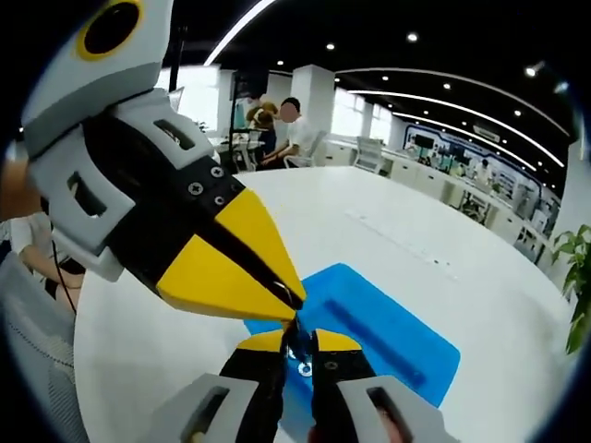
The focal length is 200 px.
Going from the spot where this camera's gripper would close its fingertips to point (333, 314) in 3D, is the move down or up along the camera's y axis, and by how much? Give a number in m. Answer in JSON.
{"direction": "down", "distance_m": 0.031}

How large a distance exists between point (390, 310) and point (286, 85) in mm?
4910

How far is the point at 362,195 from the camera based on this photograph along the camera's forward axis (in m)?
0.600

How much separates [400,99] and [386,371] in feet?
19.386

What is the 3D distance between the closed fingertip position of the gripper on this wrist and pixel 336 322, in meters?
0.095

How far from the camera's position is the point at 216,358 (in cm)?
15.0

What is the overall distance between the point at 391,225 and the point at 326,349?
420mm

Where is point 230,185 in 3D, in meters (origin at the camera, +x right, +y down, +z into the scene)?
(-0.027, -0.019, 0.072)

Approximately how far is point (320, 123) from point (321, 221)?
3.832m

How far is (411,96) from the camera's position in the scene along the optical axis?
3168mm

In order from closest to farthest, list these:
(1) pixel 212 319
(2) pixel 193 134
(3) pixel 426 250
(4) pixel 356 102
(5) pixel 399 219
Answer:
(2) pixel 193 134, (1) pixel 212 319, (3) pixel 426 250, (5) pixel 399 219, (4) pixel 356 102

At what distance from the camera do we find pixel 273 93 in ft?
11.561

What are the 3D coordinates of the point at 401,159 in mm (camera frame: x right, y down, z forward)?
(1444, -1062, 2329)

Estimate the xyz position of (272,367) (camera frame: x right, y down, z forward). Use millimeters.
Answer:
(-10, 53, 65)

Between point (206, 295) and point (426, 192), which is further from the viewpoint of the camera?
point (426, 192)

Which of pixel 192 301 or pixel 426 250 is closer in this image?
pixel 192 301

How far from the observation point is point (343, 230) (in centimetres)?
39.1

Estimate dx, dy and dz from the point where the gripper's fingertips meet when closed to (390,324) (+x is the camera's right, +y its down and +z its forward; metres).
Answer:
(0.089, 0.030, 0.042)

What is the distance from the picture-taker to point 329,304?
22.3cm

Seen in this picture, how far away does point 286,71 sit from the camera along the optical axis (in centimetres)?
332.2

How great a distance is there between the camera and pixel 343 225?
1.334 ft

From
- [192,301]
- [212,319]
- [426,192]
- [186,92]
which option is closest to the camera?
[192,301]

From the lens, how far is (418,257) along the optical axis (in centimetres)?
32.7

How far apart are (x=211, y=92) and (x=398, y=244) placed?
4.634m

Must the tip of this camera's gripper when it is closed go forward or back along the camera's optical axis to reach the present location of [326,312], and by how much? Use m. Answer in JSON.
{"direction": "forward", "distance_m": 0.090}

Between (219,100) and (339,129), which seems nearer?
(219,100)

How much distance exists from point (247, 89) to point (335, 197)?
1623 mm
